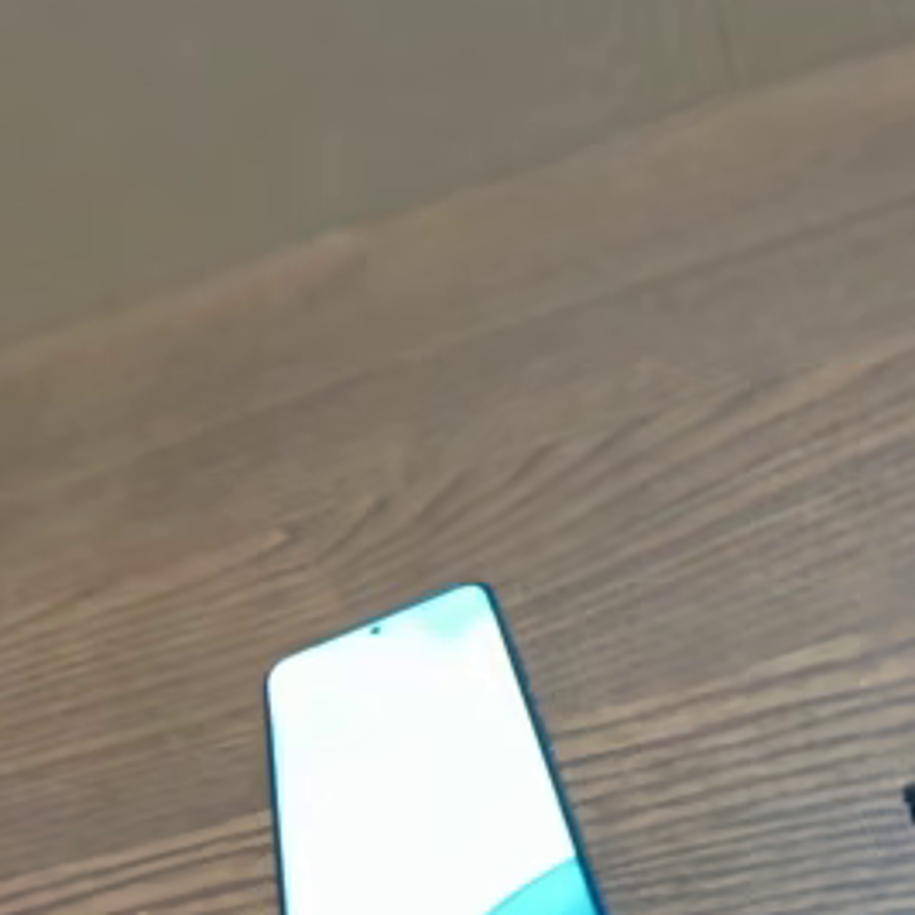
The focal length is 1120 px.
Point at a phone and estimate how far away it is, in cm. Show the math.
Location: (426, 820)
Edges: (278, 849), (547, 756)
Apparent size = sqrt((547 - 278)^2 + (849 - 756)^2) = 285 px
True size: about 7.3 cm
Distance from the camera = focal length * true size / apparent size = 1120 * 7.3 / 285 = 28.7 cm
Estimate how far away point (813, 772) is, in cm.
26.2
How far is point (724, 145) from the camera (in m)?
0.555
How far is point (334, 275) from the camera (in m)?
0.583
